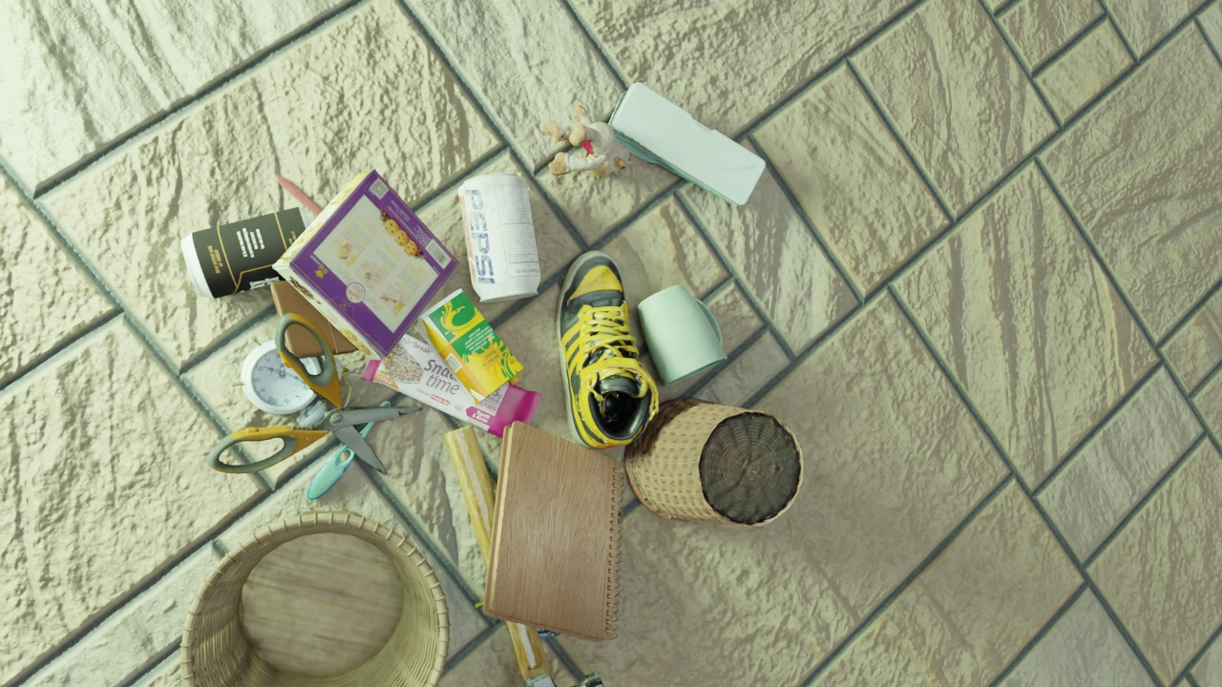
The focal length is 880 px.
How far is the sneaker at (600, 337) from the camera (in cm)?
100.4
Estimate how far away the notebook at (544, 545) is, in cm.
96.5
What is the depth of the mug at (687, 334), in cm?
106.3
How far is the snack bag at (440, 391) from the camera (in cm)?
100.4
